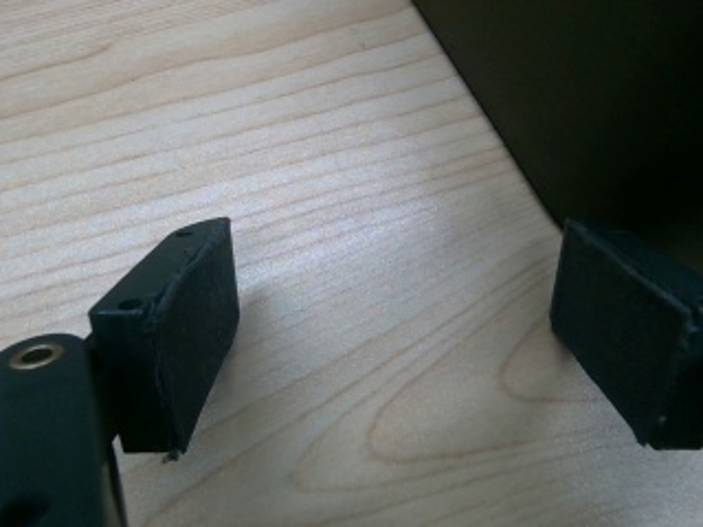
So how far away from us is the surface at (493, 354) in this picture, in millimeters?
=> The surface at (493, 354) sits about 99 millimeters away.
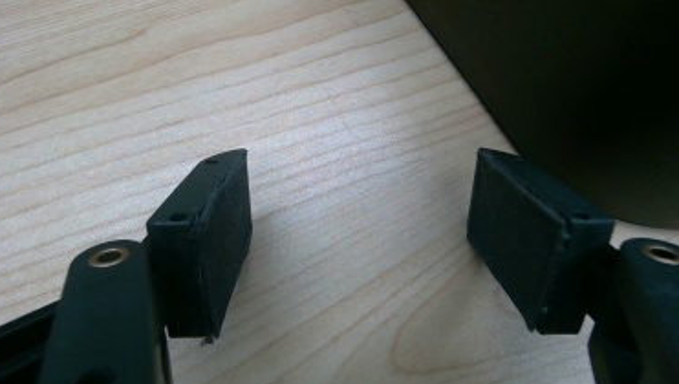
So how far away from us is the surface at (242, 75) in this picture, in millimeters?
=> The surface at (242, 75) sits about 127 millimeters away.
